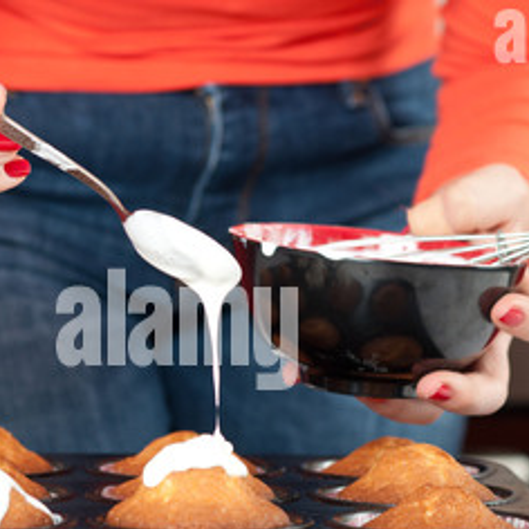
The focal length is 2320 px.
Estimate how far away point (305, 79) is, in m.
1.215
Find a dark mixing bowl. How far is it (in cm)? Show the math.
Pixel: (366, 310)
Edge pixels: (243, 281), (492, 337)
Size in pixels = sqrt((492 - 243)**2 + (337 - 281)**2) = 255 px
Physical size ~ 10.7 cm
Depth = focal length * physical size / size in pixels = 2320 * 10.7 / 255 = 97.3 cm
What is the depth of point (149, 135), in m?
1.184
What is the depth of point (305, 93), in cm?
121.3
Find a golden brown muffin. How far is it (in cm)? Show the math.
Pixel: (198, 505)
Edge pixels: (108, 512), (281, 509)
Size in pixels = sqrt((281 - 108)**2 + (512 - 509)**2) = 173 px
Physical size ~ 6.8 cm
Depth = focal length * physical size / size in pixels = 2320 * 6.8 / 173 = 91.2 cm
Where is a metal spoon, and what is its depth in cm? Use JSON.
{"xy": [57, 160], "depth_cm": 94.4}
